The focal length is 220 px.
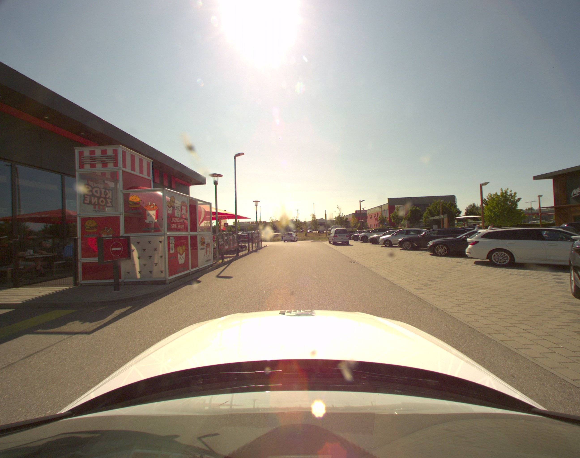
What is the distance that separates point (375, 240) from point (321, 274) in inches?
638

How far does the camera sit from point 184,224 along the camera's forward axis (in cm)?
678

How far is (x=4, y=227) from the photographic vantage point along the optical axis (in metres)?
41.7

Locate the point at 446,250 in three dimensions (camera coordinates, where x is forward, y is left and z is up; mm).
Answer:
(11462, -8042, -1184)

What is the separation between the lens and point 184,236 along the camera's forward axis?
22.3ft

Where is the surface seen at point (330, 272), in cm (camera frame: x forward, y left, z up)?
(775, -131, -157)

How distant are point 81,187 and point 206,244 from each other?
3823mm

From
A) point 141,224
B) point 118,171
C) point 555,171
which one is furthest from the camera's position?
point 555,171

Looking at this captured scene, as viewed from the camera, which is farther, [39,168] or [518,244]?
[39,168]

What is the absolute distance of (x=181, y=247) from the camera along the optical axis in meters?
6.57

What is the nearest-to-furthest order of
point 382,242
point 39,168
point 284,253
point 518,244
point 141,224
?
point 141,224, point 518,244, point 39,168, point 284,253, point 382,242

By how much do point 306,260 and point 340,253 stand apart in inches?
181

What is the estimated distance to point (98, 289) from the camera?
5.39 m

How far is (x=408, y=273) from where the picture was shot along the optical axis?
7.38 meters

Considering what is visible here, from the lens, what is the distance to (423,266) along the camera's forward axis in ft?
28.3

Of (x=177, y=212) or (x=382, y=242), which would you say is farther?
(x=382, y=242)

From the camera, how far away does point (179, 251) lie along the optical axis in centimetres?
646

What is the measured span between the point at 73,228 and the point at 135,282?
5383 centimetres

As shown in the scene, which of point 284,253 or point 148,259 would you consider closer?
point 148,259

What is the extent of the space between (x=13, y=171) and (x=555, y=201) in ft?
193

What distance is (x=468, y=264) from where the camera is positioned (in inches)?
340

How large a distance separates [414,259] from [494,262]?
9.37 ft

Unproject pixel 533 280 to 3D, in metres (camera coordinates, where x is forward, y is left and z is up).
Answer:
(5.97, -6.58, -1.44)
